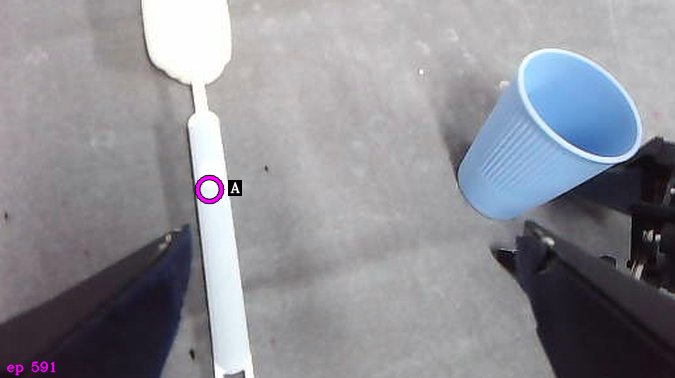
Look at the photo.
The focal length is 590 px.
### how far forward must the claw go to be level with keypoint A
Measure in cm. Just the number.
19.8

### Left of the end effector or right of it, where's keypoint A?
left

